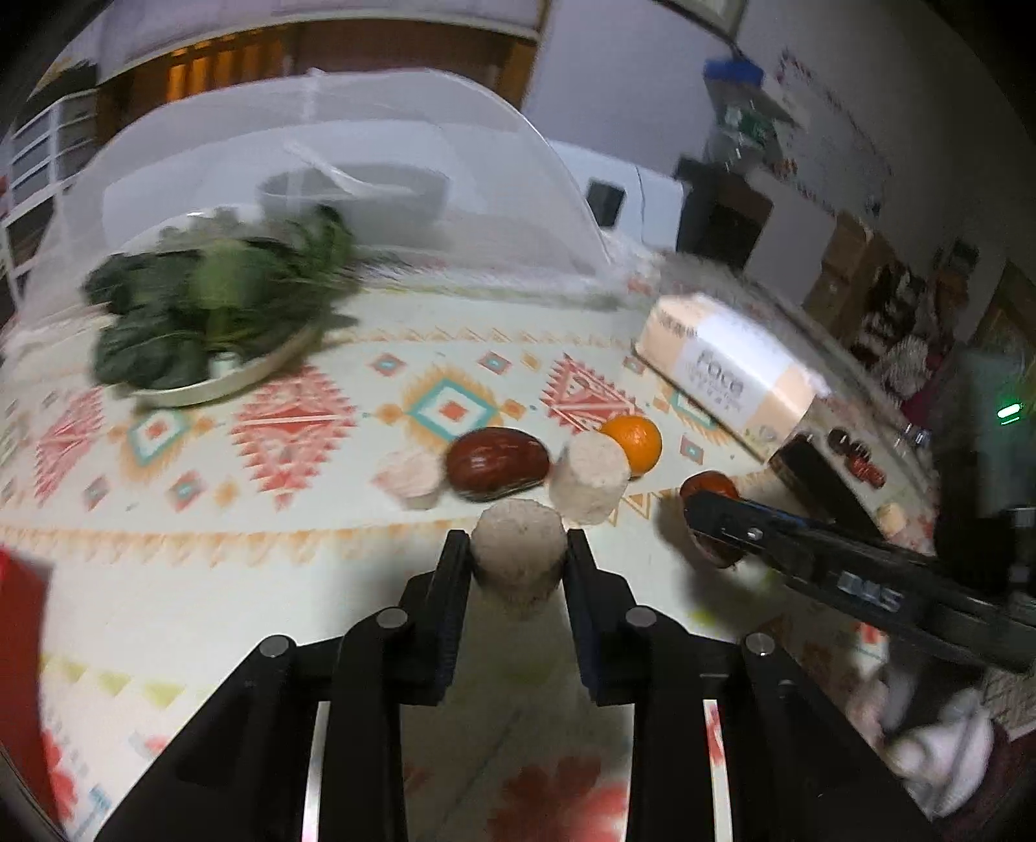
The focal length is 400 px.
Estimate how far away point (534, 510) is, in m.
0.116
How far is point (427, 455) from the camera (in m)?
0.172
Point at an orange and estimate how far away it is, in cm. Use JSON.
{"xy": [632, 442], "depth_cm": 19.3}
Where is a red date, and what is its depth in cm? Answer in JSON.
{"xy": [498, 464], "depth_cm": 17.1}
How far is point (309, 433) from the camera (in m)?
0.187
